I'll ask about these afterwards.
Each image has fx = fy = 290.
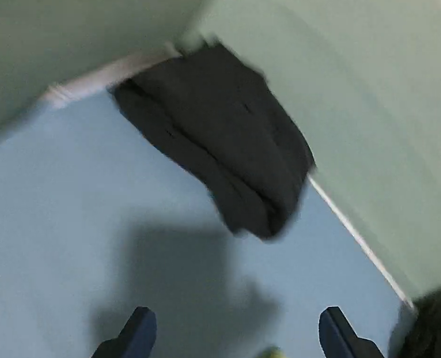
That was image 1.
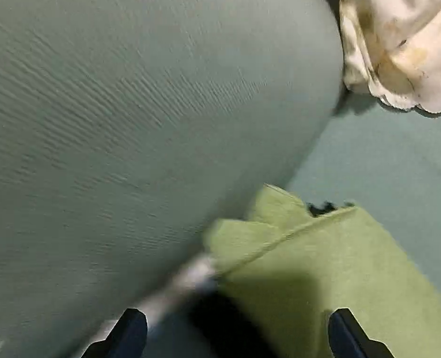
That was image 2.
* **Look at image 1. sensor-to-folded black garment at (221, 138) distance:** 28.2 cm
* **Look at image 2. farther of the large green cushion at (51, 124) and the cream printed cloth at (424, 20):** the cream printed cloth
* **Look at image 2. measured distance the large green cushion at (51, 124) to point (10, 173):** 2.0 cm
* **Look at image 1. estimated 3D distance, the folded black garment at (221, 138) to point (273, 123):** 8.4 cm
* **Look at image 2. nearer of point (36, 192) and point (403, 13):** point (36, 192)
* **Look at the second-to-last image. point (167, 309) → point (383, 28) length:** 43.4 cm
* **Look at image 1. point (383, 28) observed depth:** 32.7 cm
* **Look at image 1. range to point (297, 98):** 42.1 cm
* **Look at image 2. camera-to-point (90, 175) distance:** 10.2 cm
